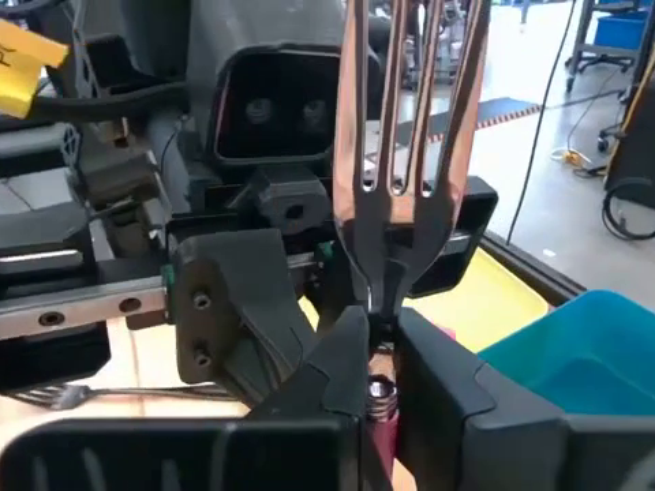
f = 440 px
In the depth comparison of the surface at [52, 396] and the surface at [577, 128], the closer one is the surface at [52, 396].
In the depth comparison of the surface at [253, 244] and the surface at [444, 422], the closer one is the surface at [444, 422].
In the depth comparison of the surface at [6, 285] and the surface at [580, 229], the closer one is the surface at [6, 285].
Measured in 3D, the distance from the surface at [444, 422] to the surface at [223, 194] is 10.4 cm.
A string stretched from the surface at [6, 285] to the surface at [580, 229] would measure 234.4 cm.
